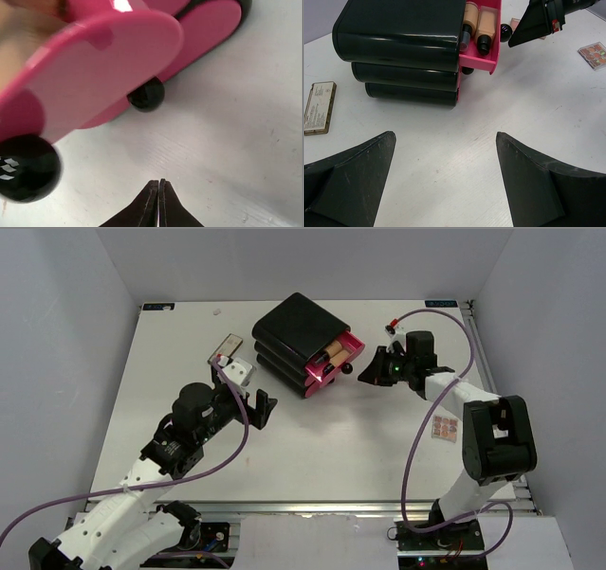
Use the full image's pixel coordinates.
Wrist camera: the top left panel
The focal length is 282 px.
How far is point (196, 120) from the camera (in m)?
0.235
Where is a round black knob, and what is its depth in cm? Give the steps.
Location: (23, 168)
Opposite edges: (15, 137), (33, 200)
Span in pixels = √((33 - 15)² + (200 - 137)²) = 66 px
Physical span ≈ 2.8 cm
Depth = focal length · physical span / span in pixels = 282 · 2.8 / 66 = 12.0 cm
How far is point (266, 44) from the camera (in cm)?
20.2
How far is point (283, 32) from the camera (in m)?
0.195
